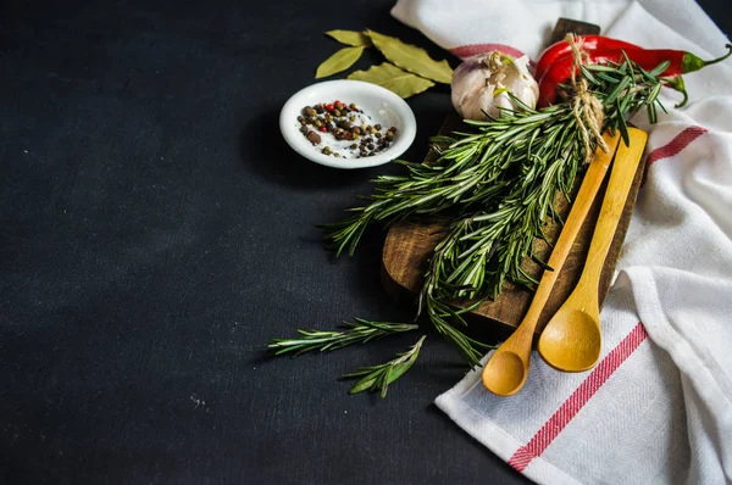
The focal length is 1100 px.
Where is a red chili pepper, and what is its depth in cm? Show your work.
Location: (567, 50)
Edge pixels: (537, 61), (642, 48)
Size in the image = sqrt((642 - 537)^2 + (61 - 48)^2) = 106 px
True size: about 7.2 cm
Distance from the camera = focal length * true size / size in the image = 1100 * 7.2 / 106 = 74.7 cm
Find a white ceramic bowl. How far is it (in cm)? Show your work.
Location: (362, 99)
Edge pixels: (279, 116), (416, 122)
Size in the image = sqrt((416 - 279)^2 + (122 - 116)^2) = 137 px
True size: about 9.1 cm
Distance from the camera = focal length * true size / size in the image = 1100 * 9.1 / 137 = 73.1 cm
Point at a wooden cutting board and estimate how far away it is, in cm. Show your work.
Location: (514, 297)
Edge pixels: (382, 280), (631, 215)
Size in the image = sqrt((631 - 382)^2 + (280 - 215)^2) = 257 px
True size: about 14.7 cm
Distance from the camera = focal length * true size / size in the image = 1100 * 14.7 / 257 = 62.9 cm
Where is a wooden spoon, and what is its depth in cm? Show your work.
Location: (522, 338)
Edge pixels: (498, 394), (613, 135)
Size in the image = sqrt((613 - 498)^2 + (394 - 135)^2) = 283 px
True size: about 15.2 cm
Distance from the camera = focal length * true size / size in the image = 1100 * 15.2 / 283 = 59.1 cm
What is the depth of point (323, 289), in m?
0.640
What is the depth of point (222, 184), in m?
0.697
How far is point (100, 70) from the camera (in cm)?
77.2
